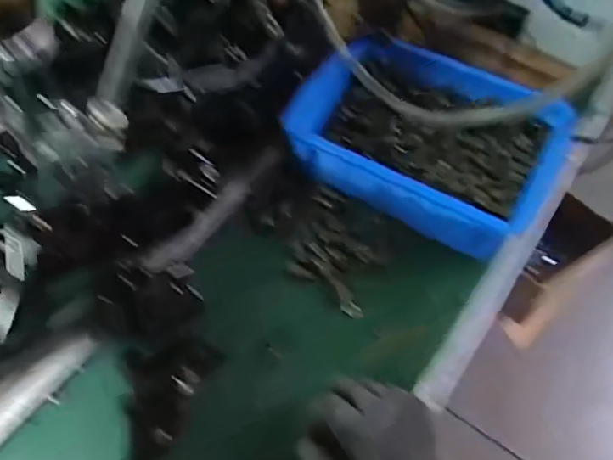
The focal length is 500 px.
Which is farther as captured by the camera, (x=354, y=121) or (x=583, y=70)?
(x=583, y=70)

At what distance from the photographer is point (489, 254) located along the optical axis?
0.451 m

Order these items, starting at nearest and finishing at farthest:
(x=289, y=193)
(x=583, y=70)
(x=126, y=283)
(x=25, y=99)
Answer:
(x=25, y=99) < (x=126, y=283) < (x=289, y=193) < (x=583, y=70)

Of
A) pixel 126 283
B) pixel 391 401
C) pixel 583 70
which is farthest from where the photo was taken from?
pixel 583 70

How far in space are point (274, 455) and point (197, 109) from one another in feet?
1.067

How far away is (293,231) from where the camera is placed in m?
0.496

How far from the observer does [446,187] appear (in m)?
0.482

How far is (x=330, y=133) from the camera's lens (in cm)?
55.1

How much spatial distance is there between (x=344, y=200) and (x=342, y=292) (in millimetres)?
98

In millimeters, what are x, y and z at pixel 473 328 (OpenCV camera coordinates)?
(150, 89, 445)

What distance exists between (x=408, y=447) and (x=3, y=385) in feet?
1.075

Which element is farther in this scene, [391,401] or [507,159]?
[507,159]

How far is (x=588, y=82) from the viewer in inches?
24.93

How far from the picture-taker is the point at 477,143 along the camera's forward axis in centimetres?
51.0

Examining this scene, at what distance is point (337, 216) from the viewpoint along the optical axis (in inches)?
19.81

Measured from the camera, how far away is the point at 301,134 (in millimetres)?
504

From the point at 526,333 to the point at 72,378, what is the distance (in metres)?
0.925

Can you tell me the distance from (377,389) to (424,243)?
0.156 meters

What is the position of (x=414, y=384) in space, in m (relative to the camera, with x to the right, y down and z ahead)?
(0.093, 0.132, 0.426)

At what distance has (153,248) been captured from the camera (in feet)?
1.500

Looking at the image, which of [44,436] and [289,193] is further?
[289,193]

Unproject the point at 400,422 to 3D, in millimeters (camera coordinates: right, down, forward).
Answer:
(68, 139, 358)

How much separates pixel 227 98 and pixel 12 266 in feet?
0.822
